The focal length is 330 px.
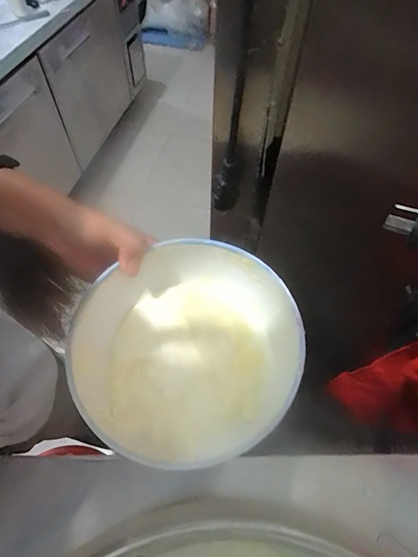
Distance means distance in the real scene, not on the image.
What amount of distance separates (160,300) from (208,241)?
0.08 metres

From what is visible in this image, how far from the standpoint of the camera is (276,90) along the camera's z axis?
0.26m

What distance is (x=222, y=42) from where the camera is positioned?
0.747 ft

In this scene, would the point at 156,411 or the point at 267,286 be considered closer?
the point at 156,411

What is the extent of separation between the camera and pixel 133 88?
2.29 metres

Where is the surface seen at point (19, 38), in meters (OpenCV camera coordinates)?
(-0.821, -1.042, 1.417)

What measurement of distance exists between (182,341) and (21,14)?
1.78 meters

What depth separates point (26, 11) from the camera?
138.7 centimetres

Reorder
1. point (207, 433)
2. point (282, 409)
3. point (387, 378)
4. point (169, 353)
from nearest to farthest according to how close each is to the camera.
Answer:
point (282, 409) < point (207, 433) < point (169, 353) < point (387, 378)

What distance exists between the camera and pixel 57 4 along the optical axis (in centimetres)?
144.1

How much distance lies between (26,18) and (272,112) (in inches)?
66.78

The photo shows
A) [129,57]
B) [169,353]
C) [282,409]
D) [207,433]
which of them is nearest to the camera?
[282,409]

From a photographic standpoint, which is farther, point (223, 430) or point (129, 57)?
point (129, 57)

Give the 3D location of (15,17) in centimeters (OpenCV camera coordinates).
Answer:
(-82.1, -110.8, 138.5)

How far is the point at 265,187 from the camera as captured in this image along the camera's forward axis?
33.3cm

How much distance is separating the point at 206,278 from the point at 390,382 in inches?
12.54

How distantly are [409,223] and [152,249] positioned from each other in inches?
8.10

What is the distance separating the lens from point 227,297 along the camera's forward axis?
322mm

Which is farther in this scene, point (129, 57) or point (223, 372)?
point (129, 57)

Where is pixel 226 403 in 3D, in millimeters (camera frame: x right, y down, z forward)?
(15, 103, 269)

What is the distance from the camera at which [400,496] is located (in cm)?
26.0

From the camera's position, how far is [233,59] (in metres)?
0.23

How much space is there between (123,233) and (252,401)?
0.18 metres
